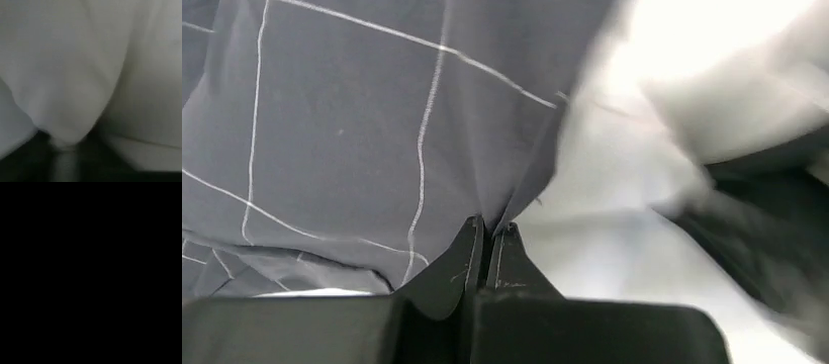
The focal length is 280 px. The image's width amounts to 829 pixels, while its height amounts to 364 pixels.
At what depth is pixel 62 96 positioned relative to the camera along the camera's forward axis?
147 millimetres

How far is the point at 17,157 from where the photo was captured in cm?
9.0

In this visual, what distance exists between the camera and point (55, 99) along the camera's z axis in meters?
0.148

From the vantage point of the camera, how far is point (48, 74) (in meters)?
0.148

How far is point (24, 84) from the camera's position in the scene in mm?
154
